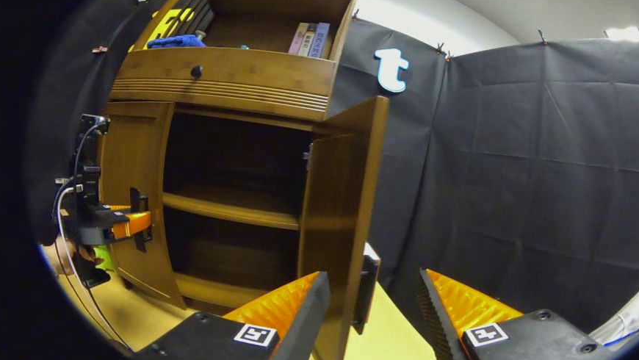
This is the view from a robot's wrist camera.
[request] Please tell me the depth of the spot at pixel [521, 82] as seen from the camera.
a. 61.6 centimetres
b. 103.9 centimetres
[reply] a. 61.6 centimetres
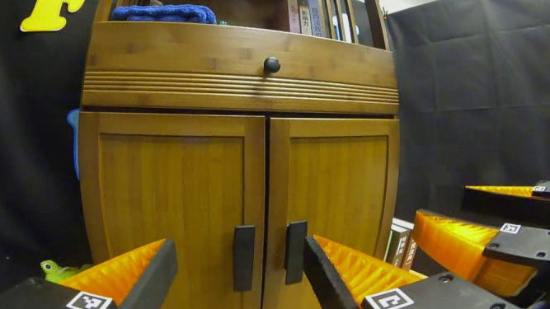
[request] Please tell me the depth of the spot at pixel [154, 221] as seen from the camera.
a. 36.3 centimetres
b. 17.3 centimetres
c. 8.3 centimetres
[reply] a. 36.3 centimetres
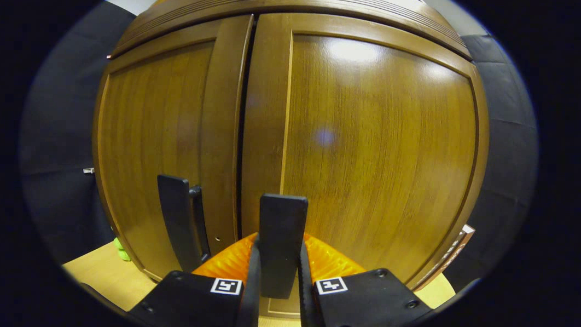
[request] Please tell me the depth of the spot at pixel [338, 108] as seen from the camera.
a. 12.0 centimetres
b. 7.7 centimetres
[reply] a. 12.0 centimetres
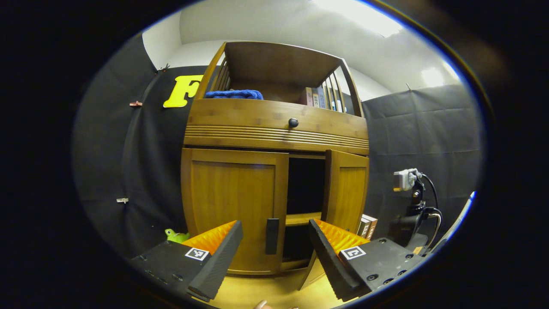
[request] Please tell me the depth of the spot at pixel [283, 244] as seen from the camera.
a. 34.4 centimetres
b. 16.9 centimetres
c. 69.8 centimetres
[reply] a. 34.4 centimetres
